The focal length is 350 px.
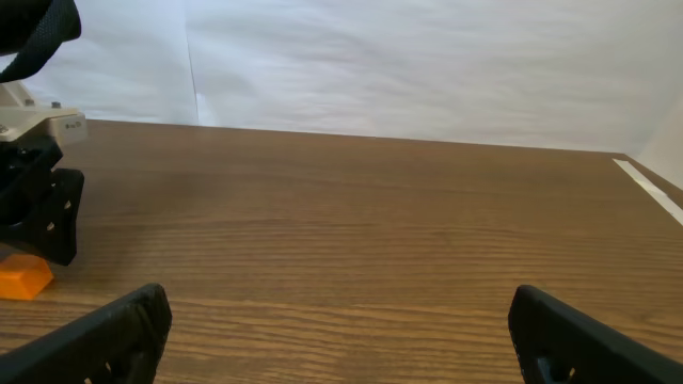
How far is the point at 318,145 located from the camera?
59.4 cm

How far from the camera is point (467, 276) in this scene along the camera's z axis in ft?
1.19

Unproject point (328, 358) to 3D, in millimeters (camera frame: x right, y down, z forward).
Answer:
(-9, 128, 272)

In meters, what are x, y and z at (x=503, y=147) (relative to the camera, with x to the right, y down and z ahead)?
(0.304, -0.090, 0.650)

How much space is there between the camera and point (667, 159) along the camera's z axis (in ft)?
2.03

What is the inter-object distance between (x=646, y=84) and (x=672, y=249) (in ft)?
1.06

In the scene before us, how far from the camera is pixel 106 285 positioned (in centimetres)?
31.5

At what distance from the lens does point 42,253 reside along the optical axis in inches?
10.05

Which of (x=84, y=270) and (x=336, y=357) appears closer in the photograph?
(x=336, y=357)

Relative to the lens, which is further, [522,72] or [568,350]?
[522,72]

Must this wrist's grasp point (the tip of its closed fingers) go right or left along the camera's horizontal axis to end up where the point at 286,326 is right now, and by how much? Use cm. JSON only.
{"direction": "left", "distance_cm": 4.6}

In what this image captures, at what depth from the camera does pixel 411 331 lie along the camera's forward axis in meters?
0.30

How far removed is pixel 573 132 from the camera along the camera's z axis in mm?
641

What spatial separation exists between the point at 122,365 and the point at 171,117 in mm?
615

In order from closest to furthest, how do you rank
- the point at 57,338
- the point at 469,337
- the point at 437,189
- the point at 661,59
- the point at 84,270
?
the point at 57,338
the point at 469,337
the point at 84,270
the point at 437,189
the point at 661,59

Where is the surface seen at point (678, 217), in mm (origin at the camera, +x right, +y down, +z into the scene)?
(482, 30, 495)

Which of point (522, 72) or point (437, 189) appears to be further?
point (522, 72)

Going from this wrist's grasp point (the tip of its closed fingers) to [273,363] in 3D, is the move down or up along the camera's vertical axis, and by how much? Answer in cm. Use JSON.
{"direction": "down", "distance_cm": 9.8}

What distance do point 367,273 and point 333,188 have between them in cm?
16.4

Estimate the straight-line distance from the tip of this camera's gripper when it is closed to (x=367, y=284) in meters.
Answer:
0.25

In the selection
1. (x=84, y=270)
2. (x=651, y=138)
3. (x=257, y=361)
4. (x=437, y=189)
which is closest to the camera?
(x=257, y=361)

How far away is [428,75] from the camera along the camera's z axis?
0.58m

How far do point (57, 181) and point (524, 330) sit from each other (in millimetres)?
311

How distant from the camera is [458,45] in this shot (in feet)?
1.82

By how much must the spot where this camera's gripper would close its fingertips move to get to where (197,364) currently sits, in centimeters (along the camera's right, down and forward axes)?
(-10.6, 9.5, 15.8)

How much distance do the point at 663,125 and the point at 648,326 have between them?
0.49 m

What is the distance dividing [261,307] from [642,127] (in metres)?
0.74
